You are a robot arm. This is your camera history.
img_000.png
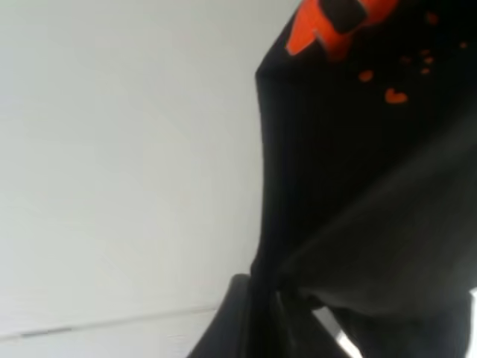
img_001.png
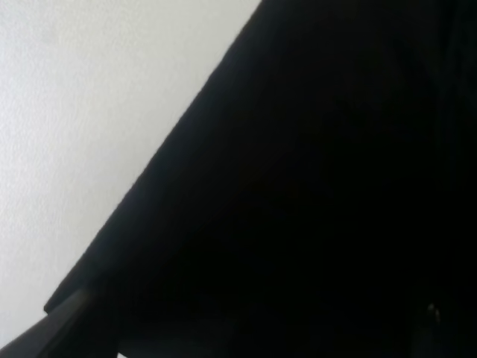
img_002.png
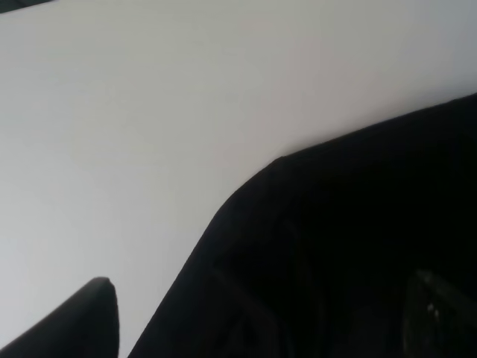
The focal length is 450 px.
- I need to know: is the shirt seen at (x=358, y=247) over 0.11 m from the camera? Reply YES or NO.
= YES.
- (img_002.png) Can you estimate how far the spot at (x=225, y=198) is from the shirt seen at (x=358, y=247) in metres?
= 0.087
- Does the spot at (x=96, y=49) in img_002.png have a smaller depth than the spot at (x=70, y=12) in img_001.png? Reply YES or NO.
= NO.
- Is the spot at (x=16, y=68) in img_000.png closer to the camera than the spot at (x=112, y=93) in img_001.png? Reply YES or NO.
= NO.
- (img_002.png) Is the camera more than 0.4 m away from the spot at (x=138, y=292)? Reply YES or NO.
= NO.
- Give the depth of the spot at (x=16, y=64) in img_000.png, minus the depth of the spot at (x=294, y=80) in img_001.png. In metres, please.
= 0.152
